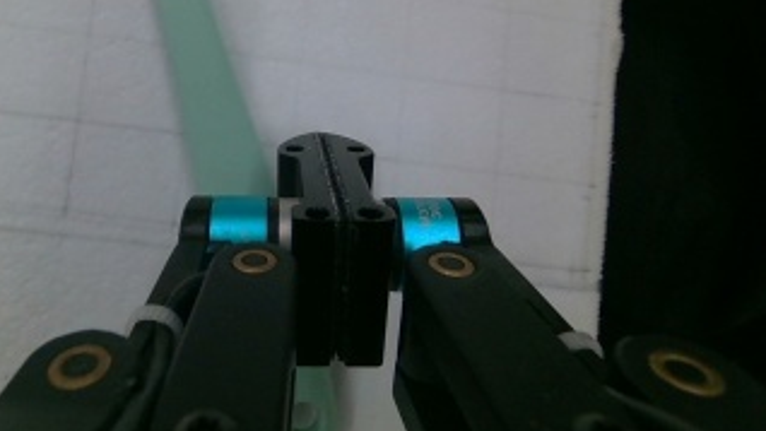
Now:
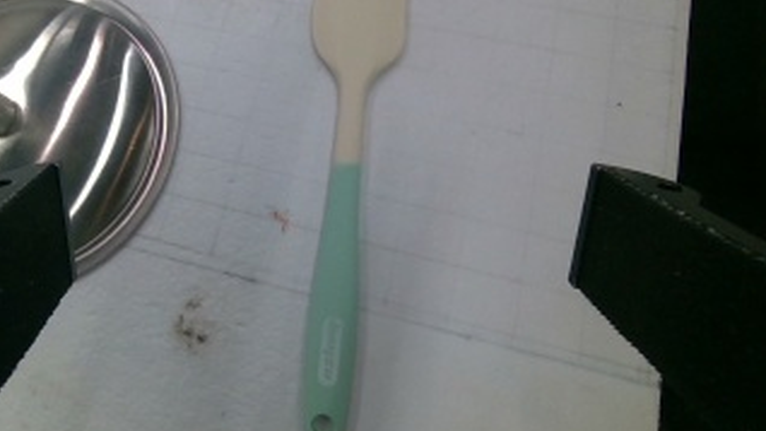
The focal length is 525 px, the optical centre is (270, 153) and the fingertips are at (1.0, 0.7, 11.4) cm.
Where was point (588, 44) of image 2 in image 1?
out of view
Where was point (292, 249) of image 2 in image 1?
[0, 155]
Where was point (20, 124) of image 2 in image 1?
out of view
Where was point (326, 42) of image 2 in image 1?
out of view
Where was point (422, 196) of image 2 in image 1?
[226, 32]
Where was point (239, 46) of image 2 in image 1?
out of view
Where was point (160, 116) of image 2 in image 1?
out of view
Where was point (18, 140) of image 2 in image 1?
out of view
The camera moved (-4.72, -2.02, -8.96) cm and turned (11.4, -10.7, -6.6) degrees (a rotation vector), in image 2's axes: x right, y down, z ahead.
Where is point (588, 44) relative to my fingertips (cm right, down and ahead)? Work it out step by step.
Match in image 1: out of view, so can't triangulate
Estimated depth ≈ 22.0 cm
Right of the camera ≈ 13.5 cm
Down from the camera ≈ -4.6 cm
Offset = (right, down, depth) - fingertips = (13.5, -4.6, 22.0) - (1.0, 0.7, 11.4) = (12.5, -5.3, 10.6) cm
Between the fingers? no
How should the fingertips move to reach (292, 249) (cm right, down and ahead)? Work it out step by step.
Match in image 1: (0, 155)
Lens distortion: small
Without the rotation = (0, 155) rotated by (-11.4, 10.7, 6.6) degrees = (107, 233)
Disparity in x = 107 - 292 = -185 px
Pixels from centre = 107 - 270 = -163 px
Depth = (focal length × move right - pixels from centre × move ahead) / disparity = (525 × (-4.72) - (-163) × (-8.96)) / (-185) = (-2478 - 1460.48) / (-185) = -3938.48 / (-185) = 21.3 cm
Right of the camera = (x - centre x) × depth / focal length = (292 - 270) × 21.3 / 525 = 0.9 cm
Down from the camera = (y - centre y) × depth / focal length = (249 - 153) × 21.3 / 525 = 3.9 cm
Offset = (right, down, depth) - fingertips = (0.9, 3.9, 21.3) - (1.0, 0.7, 11.4) = (-0.1, 3.2, 9.9) cm
Between the fingers? no
